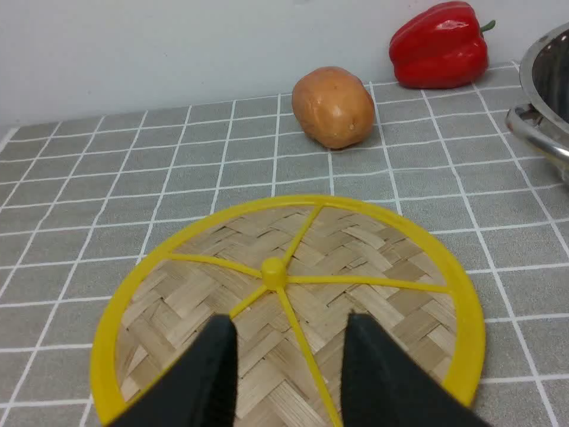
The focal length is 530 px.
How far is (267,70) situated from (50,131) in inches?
9.06

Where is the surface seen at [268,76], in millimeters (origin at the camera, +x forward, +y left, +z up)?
(555, 16, 142)

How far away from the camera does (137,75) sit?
1.803 ft

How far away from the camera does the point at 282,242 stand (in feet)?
1.149

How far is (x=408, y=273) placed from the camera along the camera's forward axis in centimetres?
31.1

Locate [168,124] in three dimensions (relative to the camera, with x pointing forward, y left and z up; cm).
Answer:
(53.0, 11.5, 8.8)

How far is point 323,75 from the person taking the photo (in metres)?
0.452

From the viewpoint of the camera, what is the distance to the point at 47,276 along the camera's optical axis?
0.369m

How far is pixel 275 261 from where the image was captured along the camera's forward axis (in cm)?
32.2

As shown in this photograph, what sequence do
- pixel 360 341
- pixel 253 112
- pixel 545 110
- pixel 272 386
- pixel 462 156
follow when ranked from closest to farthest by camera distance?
pixel 360 341, pixel 272 386, pixel 545 110, pixel 462 156, pixel 253 112

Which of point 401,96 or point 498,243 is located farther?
point 401,96

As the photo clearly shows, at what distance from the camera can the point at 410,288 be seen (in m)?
0.301

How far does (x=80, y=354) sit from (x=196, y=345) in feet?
0.796

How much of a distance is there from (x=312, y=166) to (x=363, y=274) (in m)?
0.147

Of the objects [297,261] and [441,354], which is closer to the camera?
[441,354]

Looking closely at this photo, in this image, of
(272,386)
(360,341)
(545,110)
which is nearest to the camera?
(360,341)

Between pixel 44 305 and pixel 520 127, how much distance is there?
0.319 metres

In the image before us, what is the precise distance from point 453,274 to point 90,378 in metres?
0.204

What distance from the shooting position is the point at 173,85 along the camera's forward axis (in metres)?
0.558

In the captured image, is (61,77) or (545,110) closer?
(545,110)

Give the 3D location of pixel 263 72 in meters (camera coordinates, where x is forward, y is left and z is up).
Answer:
(0.553, 0.022, 0.145)

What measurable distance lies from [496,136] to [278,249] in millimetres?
222

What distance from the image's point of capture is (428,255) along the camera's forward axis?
320mm
